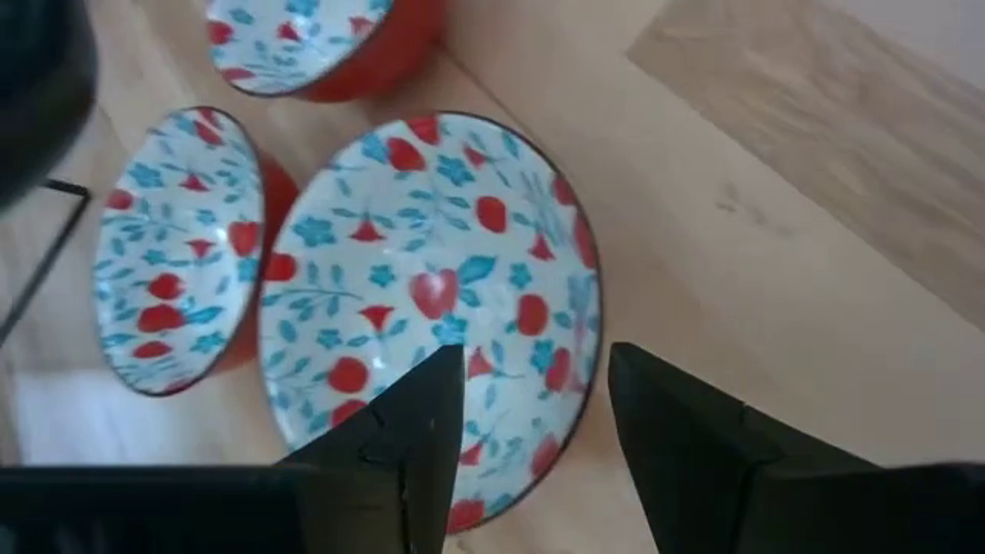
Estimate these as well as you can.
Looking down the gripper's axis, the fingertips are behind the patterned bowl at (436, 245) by 8.0 cm.
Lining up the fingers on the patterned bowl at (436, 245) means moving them 3.2 cm left and 0.5 cm up.
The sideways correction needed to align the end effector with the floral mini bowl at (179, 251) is 17.0 cm left.
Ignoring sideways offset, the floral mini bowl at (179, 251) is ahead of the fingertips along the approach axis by 14.3 cm.
